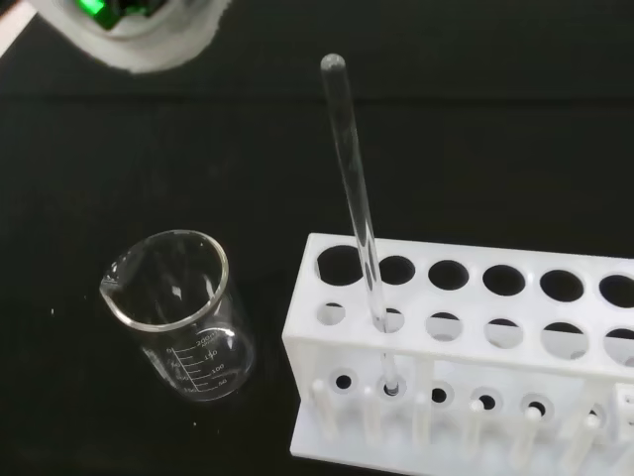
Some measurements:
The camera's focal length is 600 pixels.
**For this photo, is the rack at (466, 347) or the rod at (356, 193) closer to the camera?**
The rod is nearer the lens.

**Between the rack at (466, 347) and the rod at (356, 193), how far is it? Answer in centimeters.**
Estimated: 10.6 cm.

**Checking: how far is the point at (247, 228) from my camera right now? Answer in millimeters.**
477 mm, roughly.

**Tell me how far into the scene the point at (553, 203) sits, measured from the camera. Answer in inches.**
Around 18.0 in.

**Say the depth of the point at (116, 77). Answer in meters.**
Maybe 0.625 m.

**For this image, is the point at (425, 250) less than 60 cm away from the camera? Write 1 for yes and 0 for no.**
1

